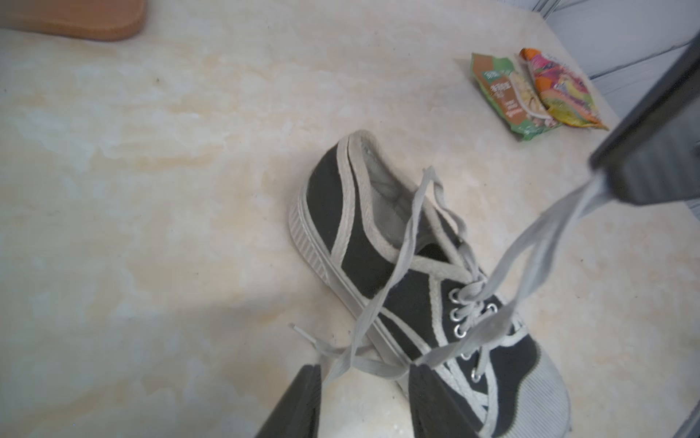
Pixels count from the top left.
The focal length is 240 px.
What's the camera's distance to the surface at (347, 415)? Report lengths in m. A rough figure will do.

0.15 m.

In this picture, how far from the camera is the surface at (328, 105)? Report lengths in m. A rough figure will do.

0.25 m.

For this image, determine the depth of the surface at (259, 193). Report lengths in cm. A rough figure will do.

19 cm.

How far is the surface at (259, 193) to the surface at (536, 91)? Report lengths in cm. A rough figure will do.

48 cm.

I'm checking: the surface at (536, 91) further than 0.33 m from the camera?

Yes.

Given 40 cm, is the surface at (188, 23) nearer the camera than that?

Yes.

